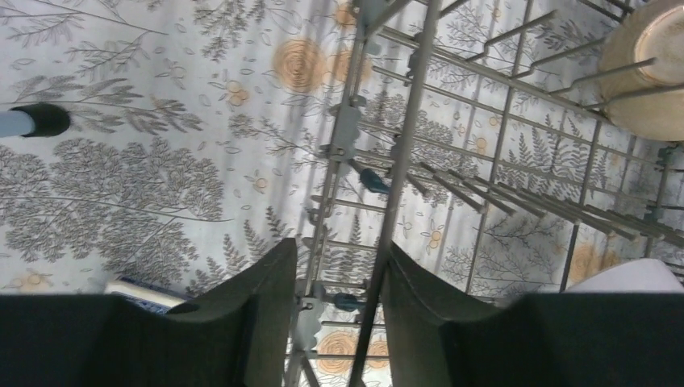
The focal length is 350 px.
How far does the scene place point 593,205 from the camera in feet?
1.24

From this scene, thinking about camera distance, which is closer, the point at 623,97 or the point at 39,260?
the point at 39,260

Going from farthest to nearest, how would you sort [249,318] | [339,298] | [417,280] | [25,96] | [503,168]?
[503,168], [25,96], [339,298], [417,280], [249,318]

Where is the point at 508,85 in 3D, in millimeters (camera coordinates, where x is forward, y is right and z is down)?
(324, 155, -105)

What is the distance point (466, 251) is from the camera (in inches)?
12.97

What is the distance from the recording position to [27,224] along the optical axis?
0.716 feet

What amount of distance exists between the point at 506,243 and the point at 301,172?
219 millimetres

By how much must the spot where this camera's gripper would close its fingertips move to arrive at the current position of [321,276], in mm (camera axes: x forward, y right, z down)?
(137, -16, 47)

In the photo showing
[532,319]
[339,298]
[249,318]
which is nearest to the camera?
[532,319]

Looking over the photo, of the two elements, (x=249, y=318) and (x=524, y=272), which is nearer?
(x=249, y=318)

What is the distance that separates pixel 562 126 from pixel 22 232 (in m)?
0.46

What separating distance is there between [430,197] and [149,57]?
24.0 centimetres

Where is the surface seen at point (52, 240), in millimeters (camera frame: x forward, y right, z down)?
(223, -190, 28)

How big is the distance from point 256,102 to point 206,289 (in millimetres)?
143

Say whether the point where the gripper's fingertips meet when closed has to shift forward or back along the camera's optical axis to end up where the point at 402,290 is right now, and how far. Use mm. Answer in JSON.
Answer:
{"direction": "back", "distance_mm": 58}

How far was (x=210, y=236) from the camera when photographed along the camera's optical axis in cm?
25.4

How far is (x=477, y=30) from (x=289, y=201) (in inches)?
8.86

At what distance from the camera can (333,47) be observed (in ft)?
0.88

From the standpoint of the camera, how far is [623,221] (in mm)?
389

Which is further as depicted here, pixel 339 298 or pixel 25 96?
pixel 25 96

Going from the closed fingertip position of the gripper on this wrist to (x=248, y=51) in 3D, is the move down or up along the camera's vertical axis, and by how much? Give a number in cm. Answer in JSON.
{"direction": "up", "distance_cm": 12.4}

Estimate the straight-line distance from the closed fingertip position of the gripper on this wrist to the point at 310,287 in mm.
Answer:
61

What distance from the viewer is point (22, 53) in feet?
0.68

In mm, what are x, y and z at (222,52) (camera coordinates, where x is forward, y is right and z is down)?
(243, -86, -102)

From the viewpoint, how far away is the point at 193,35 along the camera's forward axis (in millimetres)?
236

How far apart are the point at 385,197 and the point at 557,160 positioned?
19.7cm

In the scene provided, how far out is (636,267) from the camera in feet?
0.80
